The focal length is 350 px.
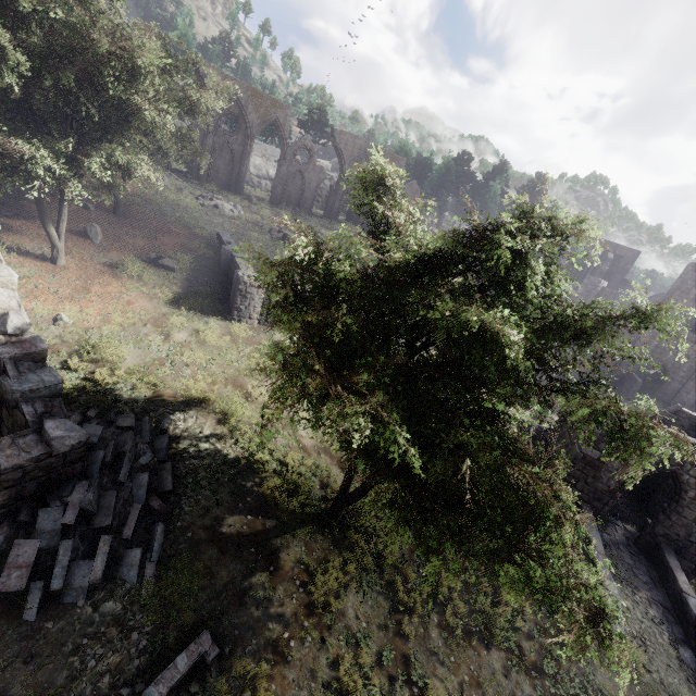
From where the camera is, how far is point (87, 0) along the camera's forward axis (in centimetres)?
1585

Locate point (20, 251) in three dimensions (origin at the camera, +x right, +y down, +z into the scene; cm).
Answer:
(-1388, -407, 1473)

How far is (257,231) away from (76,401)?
878 inches

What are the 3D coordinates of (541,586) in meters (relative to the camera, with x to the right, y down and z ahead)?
(2.58, 3.19, 4.65)

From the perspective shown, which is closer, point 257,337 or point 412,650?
point 412,650

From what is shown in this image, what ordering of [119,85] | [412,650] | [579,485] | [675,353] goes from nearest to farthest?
1. [412,650]
2. [119,85]
3. [579,485]
4. [675,353]

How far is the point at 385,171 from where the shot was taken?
7082 millimetres

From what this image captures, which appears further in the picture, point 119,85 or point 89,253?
point 89,253

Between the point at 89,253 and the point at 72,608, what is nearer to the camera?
the point at 72,608

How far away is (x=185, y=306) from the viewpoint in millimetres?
16812

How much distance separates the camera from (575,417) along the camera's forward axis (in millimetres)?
6215

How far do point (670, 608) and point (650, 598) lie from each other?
2.23 feet

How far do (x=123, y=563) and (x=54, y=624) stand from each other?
1.33m

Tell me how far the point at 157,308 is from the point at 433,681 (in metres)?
16.4

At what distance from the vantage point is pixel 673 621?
12.1 metres

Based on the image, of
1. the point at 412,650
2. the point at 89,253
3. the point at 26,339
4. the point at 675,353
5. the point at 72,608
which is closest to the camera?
the point at 72,608

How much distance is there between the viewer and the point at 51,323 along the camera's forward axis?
41.3ft

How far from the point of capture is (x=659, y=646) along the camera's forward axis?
10.7 metres

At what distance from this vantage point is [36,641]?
6.36 meters

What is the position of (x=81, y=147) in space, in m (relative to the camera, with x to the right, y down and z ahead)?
(-9.18, -6.90, 11.97)

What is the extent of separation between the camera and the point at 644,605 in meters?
12.2

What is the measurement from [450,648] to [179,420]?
398 inches

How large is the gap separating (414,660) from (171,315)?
15.2m
